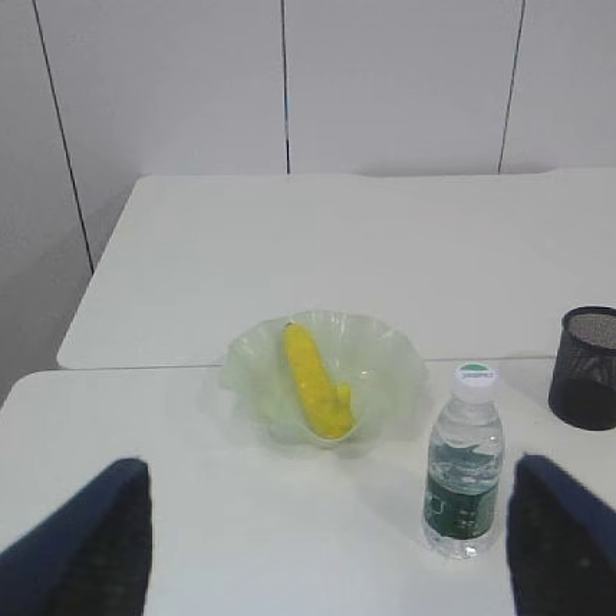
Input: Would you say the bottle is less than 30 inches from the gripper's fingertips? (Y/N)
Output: Y
